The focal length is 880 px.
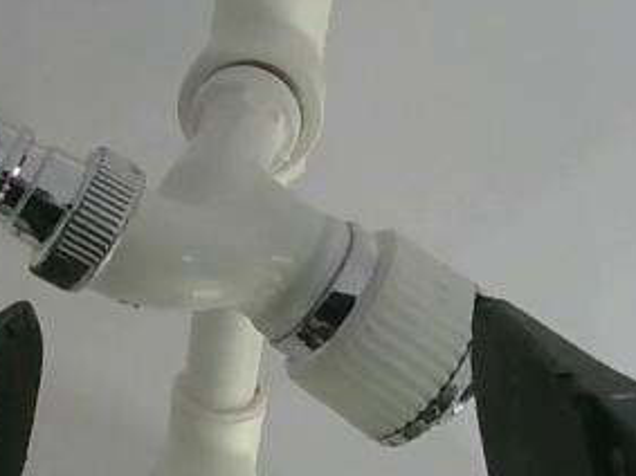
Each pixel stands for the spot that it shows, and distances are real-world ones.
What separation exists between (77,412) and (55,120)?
31.3 centimetres

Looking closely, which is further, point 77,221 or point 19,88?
point 19,88

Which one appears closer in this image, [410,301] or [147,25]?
[410,301]

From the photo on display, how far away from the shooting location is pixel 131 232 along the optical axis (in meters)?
0.14

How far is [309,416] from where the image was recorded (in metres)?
0.75

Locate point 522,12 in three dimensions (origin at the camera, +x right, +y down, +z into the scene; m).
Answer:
(0.116, -0.129, 0.506)

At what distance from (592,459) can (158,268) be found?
7.3cm

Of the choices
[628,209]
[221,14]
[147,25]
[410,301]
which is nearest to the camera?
[410,301]

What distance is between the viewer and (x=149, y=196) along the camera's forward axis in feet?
0.47

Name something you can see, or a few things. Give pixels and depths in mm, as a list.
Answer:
- white faucet (212, 234): 152 mm

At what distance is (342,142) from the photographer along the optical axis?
56.6cm

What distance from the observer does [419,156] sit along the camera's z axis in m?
0.57

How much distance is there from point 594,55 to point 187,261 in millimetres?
437

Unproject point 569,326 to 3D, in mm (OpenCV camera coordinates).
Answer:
(191, 67, 685)

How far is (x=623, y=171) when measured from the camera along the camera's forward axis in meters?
0.58

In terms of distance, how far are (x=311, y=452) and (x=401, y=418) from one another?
2.107ft

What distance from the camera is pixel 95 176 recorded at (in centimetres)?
13.4

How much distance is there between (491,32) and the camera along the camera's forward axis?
1.688 ft
